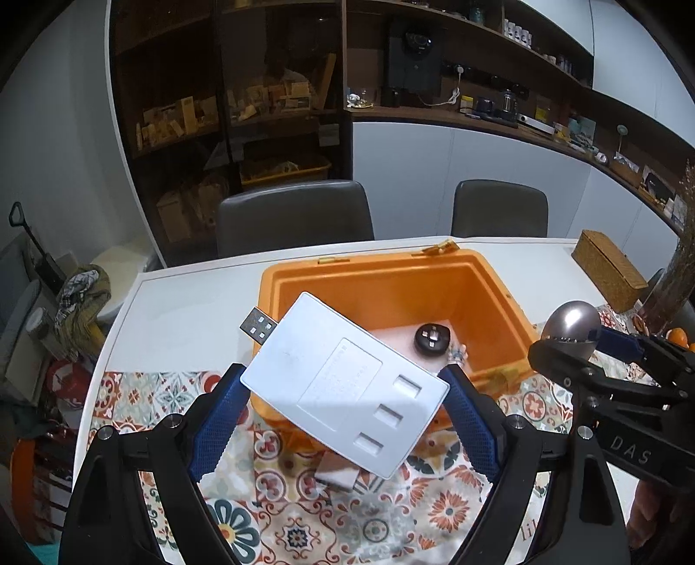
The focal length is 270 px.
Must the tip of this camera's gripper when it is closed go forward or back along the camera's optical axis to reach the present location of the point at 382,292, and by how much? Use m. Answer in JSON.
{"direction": "forward", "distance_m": 0.227}

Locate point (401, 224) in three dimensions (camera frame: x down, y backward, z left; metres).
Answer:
(-0.289, -1.038, -0.229)

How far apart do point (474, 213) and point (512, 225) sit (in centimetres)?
15.4

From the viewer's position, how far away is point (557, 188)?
1.028 m

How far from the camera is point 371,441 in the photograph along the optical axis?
0.299 feet

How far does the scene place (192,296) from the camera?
19.40 inches

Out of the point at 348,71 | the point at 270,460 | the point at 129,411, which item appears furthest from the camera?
the point at 348,71

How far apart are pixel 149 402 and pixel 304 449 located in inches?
10.67

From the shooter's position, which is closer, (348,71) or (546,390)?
(546,390)

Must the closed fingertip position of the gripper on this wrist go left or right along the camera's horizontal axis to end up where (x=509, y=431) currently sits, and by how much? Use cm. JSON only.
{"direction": "right", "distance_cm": 5.2}

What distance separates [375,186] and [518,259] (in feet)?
1.824

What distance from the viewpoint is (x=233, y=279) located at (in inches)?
20.74

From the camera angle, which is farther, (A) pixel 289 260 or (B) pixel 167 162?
(B) pixel 167 162

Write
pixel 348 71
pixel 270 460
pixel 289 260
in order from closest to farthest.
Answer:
pixel 270 460 → pixel 289 260 → pixel 348 71

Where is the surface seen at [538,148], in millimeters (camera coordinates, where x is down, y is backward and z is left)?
(-693, -869, -916)

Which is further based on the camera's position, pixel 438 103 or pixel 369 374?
pixel 438 103

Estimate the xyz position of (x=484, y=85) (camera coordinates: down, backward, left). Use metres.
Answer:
(-1.127, -0.948, -0.749)

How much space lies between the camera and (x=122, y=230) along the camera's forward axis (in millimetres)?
1114

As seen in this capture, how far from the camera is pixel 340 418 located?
0.312ft

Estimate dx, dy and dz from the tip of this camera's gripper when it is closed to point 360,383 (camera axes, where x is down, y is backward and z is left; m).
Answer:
(-0.001, 0.031, -0.006)

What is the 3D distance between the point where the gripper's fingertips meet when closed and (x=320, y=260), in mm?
210

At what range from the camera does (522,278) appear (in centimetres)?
52.0

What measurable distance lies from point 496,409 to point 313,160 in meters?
1.154

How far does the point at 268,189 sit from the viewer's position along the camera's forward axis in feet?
1.905

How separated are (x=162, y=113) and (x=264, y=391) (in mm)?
1159

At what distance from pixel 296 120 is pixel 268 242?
3.782 feet

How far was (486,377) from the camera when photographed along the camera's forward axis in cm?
20.7
